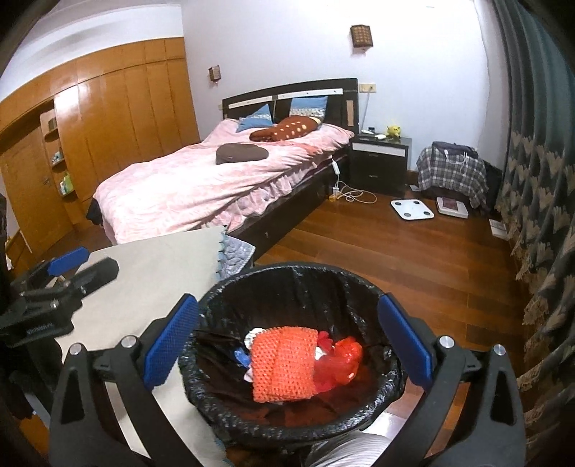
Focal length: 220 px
**Question:** What distance separates pixel 443,254 from the camera? Answer in cm. Return JSON.
**Answer:** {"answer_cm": 107}

**Question:** Distance of pixel 280,95 from camera < 400 cm? Return JSON.
**Answer:** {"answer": true}

**Question:** Pixel 475,221 further away than pixel 234,55? Return JSON.
**Answer:** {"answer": false}

**Question:** distance from camera to pixel 221,63? Answer in cm. Return JSON.
**Answer:** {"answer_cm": 229}

**Question:** between pixel 369,83 and pixel 138,159 which is further from camera
Return JSON.
**Answer:** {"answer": "pixel 138,159"}

**Question:** How far is pixel 443,254 from pixel 138,159? Answer in cm. Return JSON.
**Answer:** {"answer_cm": 373}

**Question:** I want to know how far pixel 221,63 is from pixel 234,55. Answer in cm. Return JSON.
**Answer:** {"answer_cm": 27}

